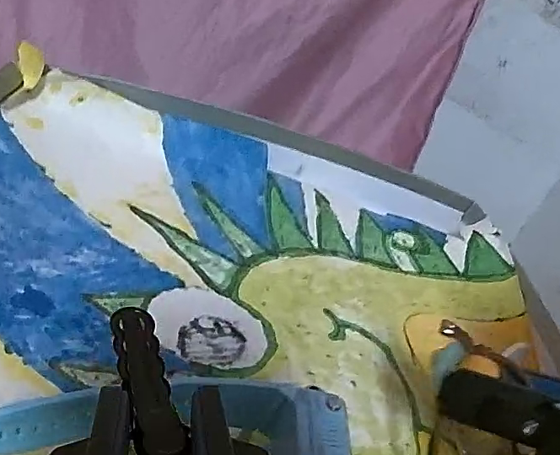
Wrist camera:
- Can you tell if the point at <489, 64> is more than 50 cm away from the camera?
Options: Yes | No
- Yes
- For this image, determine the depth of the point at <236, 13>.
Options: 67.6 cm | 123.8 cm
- 67.6 cm
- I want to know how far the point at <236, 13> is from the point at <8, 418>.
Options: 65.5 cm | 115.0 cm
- 65.5 cm
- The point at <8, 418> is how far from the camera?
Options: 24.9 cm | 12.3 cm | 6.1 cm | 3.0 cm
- 12.3 cm
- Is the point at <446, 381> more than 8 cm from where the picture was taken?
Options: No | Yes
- Yes
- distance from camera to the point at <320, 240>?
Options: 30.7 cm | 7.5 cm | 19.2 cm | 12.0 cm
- 30.7 cm
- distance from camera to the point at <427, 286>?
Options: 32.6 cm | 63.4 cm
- 32.6 cm
